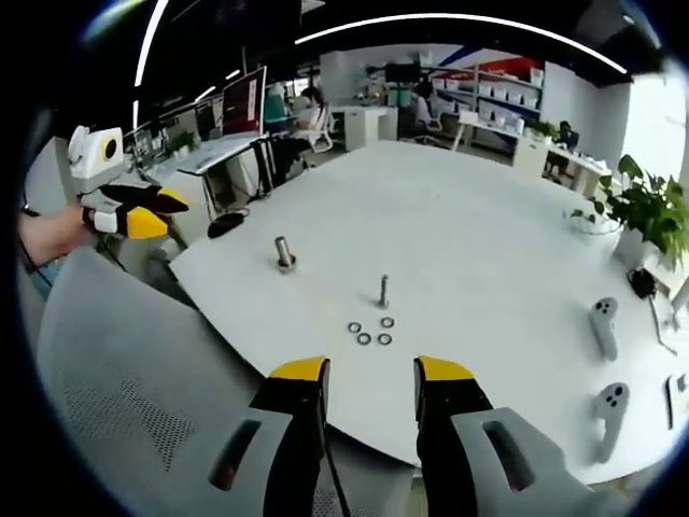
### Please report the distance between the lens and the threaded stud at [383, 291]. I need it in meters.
The camera sees the threaded stud at [383, 291] at a depth of 0.303m.

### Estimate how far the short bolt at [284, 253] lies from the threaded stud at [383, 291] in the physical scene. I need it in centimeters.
Straight-line distance, the threaded stud at [383, 291] to the short bolt at [284, 253]: 17.9cm.

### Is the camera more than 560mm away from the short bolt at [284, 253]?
No.

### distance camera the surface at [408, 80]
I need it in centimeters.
The surface at [408, 80] appears at a camera distance of 316.2cm.

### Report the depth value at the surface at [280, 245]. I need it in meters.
The range from the camera to the surface at [280, 245] is 0.357m.

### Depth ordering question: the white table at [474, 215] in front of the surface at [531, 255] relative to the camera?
No.

